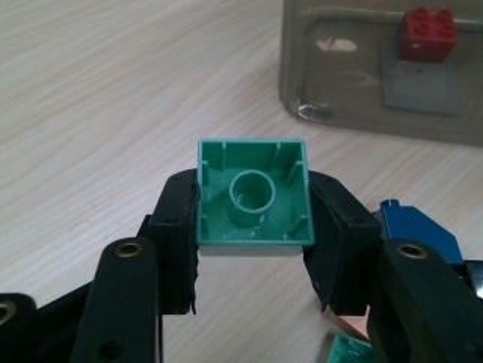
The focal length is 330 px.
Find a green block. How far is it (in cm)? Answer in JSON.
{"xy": [239, 183], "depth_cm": 10.3}
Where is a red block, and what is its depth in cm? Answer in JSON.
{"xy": [427, 32], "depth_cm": 23.1}
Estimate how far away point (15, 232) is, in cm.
20.0
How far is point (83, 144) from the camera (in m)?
0.227
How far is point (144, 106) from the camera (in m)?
0.241
